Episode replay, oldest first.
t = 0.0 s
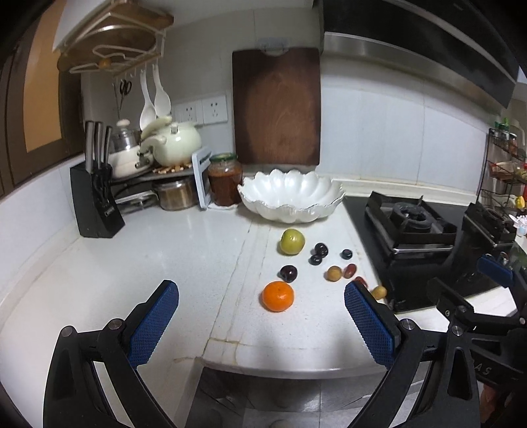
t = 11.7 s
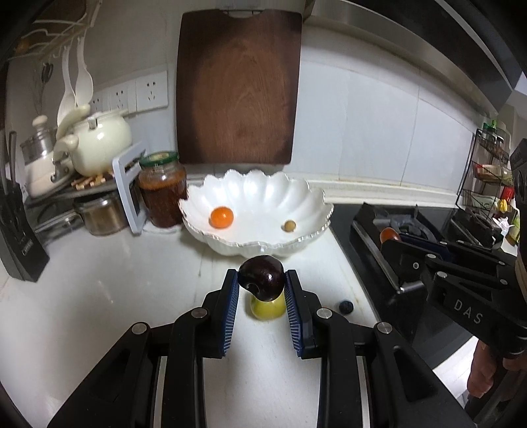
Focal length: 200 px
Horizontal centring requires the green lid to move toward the right.
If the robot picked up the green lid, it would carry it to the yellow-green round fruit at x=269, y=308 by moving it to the right in the frame.
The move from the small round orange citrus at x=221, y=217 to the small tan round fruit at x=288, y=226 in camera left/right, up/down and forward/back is 128 millimetres to the right, 17 millimetres down and 6 millimetres forward.
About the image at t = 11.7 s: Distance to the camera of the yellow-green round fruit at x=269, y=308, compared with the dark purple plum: farther.
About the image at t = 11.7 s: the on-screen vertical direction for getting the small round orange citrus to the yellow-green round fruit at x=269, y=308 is down
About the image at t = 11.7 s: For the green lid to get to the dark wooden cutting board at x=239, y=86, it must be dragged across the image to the right.
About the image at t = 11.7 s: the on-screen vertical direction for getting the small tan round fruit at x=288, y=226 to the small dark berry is down
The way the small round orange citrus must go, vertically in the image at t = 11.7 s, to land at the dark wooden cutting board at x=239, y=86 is up.
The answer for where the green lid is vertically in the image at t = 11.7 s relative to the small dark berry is up.
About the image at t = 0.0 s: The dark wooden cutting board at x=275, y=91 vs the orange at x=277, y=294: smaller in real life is the orange.
